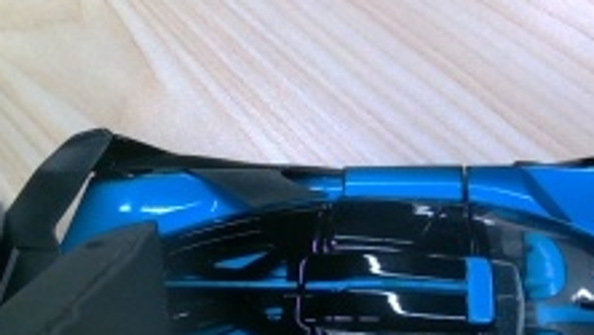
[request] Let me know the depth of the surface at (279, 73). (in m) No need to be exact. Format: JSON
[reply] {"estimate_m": 0.17}
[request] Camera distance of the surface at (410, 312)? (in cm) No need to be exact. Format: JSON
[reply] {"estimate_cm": 8}
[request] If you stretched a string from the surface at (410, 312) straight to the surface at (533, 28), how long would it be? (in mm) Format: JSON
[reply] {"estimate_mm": 117}
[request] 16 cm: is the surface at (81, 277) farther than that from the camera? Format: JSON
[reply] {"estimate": false}
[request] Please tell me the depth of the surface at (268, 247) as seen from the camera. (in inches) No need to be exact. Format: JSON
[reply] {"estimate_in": 4}
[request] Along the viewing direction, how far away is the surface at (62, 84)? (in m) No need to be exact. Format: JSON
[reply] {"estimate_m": 0.18}
